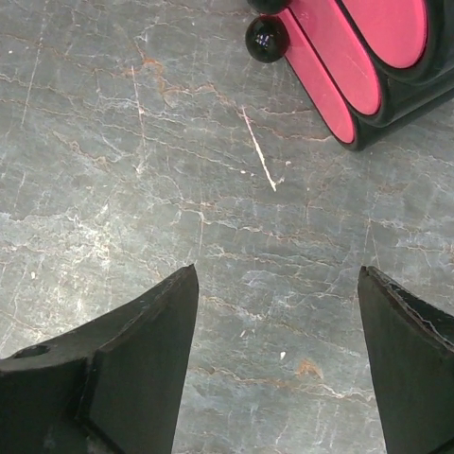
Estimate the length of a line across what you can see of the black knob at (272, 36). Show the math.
True span ≈ 2.8 cm
Edges: (247, 47), (286, 31)
Span in the image = √((286 - 247)² + (47 - 31)²) = 42 px
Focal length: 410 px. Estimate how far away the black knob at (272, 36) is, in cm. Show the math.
Depth = focal length × true span / span in the image = 410 × 2.8 / 42 = 27.3 cm
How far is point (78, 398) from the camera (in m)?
0.06
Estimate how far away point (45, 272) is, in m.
0.30
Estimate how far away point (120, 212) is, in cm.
30.1
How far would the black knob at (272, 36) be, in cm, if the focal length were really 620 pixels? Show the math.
Depth = focal length × true span / span in the image = 620 × 2.8 / 42 = 41.3 cm
